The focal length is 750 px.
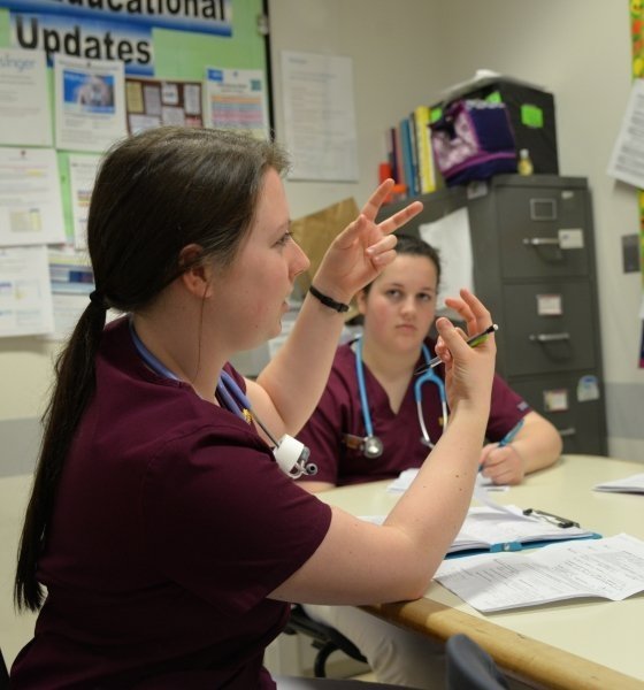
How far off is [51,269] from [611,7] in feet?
7.00

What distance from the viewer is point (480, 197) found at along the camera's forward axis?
261 centimetres

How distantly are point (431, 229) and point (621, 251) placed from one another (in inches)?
26.5

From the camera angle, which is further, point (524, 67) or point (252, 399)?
point (524, 67)

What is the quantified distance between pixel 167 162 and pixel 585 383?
7.10 feet

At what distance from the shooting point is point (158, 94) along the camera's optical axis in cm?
280

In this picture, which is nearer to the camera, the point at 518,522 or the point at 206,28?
the point at 518,522

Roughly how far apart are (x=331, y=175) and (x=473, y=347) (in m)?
2.11

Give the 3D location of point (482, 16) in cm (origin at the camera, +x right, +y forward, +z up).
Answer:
(67, 316, 138)

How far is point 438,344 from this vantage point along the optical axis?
3.83 ft

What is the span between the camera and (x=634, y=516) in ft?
4.29

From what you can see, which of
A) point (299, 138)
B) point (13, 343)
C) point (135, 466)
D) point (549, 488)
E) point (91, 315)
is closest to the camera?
point (135, 466)

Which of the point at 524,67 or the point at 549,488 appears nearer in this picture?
the point at 549,488

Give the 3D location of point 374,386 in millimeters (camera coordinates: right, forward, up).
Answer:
(141, 2027, -113)

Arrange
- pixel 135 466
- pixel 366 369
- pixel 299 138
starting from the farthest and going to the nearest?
pixel 299 138 → pixel 366 369 → pixel 135 466

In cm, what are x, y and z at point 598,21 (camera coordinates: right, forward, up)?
(97, 265, 114)

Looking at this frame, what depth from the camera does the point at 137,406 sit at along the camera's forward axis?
0.86 m

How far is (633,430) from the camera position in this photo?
266 cm

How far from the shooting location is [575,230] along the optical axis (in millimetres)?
2686

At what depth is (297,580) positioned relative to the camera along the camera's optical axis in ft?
2.74

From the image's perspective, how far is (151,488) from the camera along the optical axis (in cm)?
79

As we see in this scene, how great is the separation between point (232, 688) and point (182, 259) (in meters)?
0.52

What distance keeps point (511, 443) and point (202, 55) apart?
1.96 m
